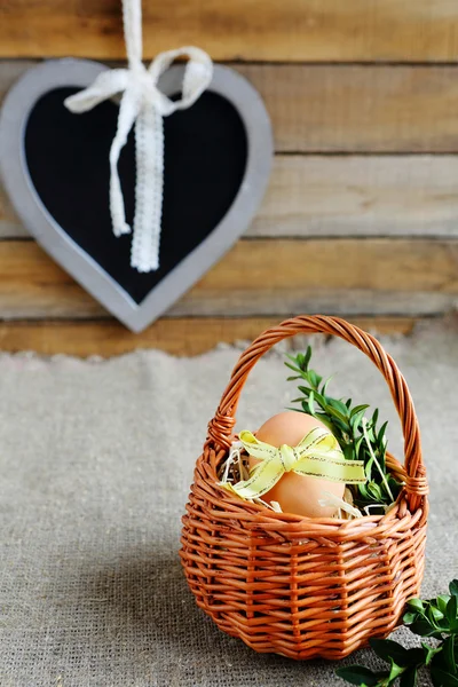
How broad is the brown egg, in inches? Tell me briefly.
Somewhere near 1.8 inches.
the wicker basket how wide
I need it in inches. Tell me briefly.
Around 4.8 inches across.
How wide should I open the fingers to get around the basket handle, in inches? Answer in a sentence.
It measures about 3.8 inches.
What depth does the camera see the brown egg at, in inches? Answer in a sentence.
The brown egg sits about 24.2 inches away.
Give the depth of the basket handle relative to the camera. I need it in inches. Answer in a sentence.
I'd estimate 23.3 inches.
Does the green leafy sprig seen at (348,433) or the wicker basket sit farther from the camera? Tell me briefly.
The green leafy sprig.
